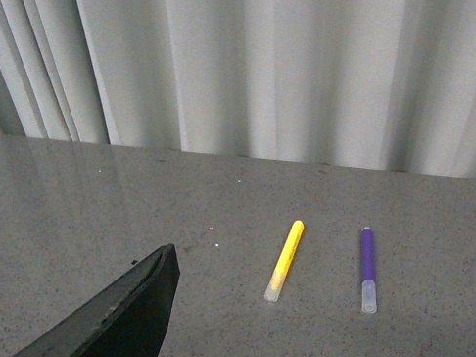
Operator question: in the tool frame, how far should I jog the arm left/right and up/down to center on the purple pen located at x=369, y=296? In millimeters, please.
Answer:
Right 71mm; down 256mm.
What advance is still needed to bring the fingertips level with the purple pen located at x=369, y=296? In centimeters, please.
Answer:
Approximately 22.9cm.
